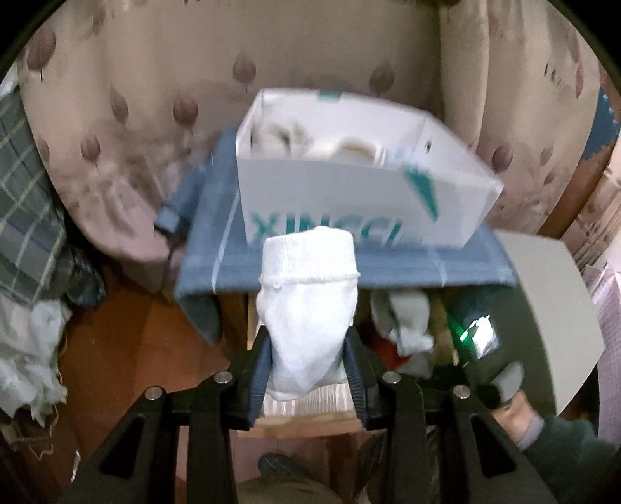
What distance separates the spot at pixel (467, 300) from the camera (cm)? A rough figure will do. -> 39 centimeters.
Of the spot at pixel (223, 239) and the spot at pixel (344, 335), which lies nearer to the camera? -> The spot at pixel (344, 335).
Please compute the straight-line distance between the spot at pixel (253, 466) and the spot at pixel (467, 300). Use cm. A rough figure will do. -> 66 centimeters.
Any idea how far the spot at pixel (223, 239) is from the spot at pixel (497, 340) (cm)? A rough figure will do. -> 36 centimeters.
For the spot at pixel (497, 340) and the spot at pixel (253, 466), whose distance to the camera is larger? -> The spot at pixel (253, 466).
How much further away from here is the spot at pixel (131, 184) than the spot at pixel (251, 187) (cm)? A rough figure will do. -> 25 centimeters.
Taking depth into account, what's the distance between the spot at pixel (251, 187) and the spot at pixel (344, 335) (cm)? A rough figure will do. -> 15 centimeters.
